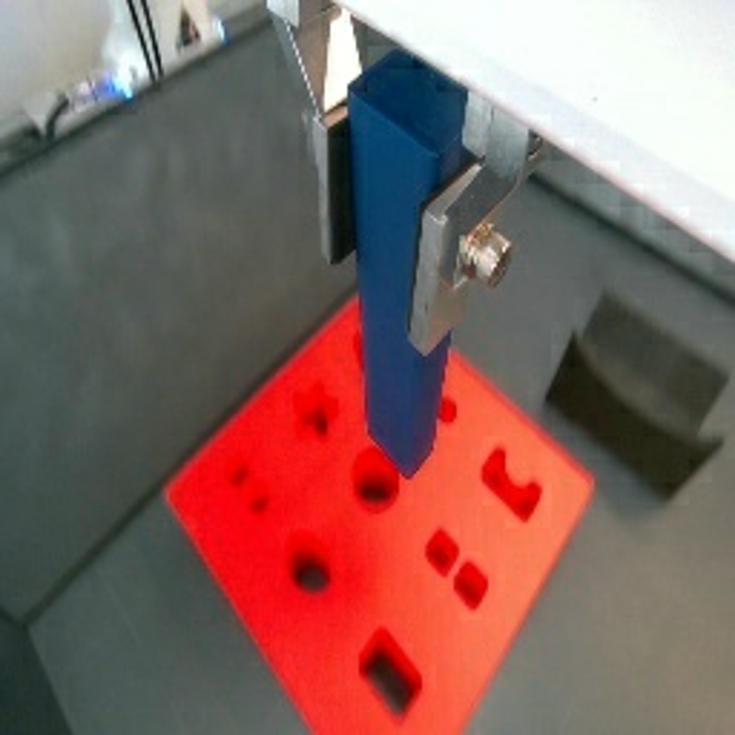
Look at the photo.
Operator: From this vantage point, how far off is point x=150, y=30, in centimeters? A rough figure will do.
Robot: approximately 51 cm
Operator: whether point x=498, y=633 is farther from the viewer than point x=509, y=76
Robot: yep
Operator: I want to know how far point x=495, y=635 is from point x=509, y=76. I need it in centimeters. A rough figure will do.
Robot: approximately 28 cm
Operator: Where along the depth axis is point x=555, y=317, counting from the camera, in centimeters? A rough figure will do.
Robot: approximately 48 cm
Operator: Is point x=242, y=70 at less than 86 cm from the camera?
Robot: yep
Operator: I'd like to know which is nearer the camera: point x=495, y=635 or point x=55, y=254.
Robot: point x=495, y=635
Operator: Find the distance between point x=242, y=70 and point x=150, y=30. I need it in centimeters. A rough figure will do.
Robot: approximately 18 cm
